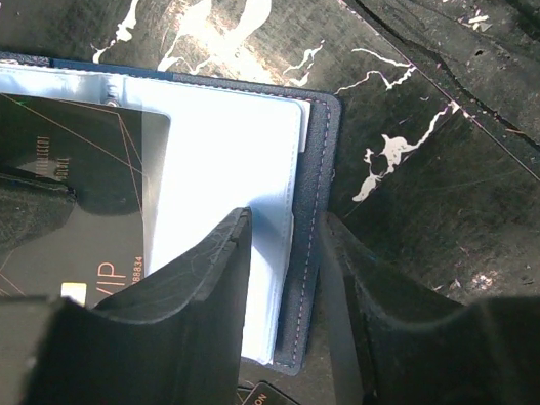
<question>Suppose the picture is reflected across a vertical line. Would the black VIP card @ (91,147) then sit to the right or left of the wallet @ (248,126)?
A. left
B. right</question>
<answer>B</answer>
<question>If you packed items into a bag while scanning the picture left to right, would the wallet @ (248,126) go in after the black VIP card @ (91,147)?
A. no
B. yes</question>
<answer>B</answer>
